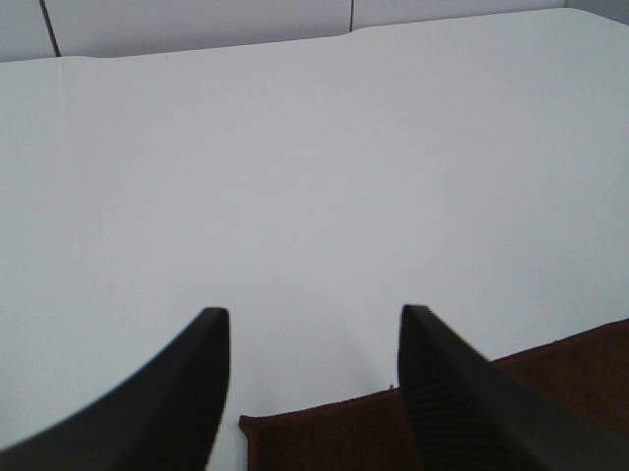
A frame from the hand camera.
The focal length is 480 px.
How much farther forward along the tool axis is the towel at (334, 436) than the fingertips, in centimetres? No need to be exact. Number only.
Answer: 8
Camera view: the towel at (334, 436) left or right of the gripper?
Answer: right
